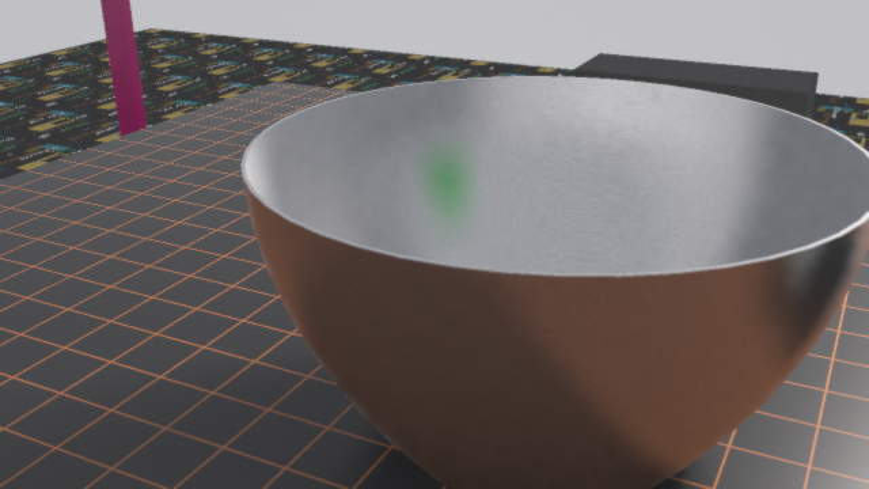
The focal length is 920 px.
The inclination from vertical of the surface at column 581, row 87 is 4°.
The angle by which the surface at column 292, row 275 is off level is 78°.
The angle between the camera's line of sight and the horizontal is 23°.
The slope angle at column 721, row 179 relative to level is 72°.
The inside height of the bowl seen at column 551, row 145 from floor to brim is 10.0 centimetres.
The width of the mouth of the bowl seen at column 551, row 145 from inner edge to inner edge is 19.6 centimetres.
